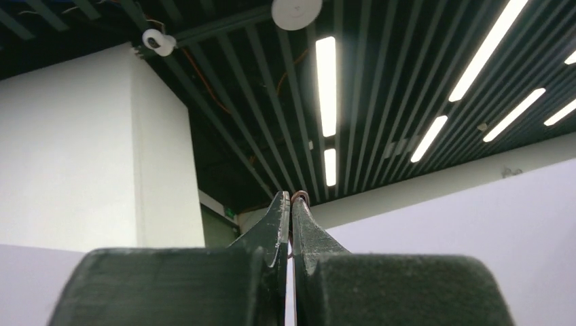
Under 1.6 feet from the camera, point <430, 246>?
Options: Yes | No
No
camera to point <319, 40> distance pls
Options: 5.5 feet | 3.2 feet
5.5 feet
In terms of distance from the camera, does point <106, 188> exceed point <462, 117>?
Options: Yes | No
No
